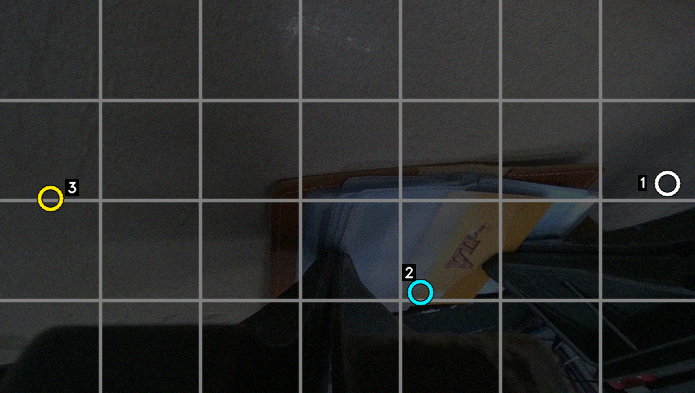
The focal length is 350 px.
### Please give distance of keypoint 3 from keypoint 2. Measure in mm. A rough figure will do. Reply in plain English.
Somewhere around 160mm.

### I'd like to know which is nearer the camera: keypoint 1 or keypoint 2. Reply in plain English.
Keypoint 2, by the look of it.

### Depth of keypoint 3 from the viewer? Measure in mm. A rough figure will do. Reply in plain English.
It's roughly 97mm from the lens.

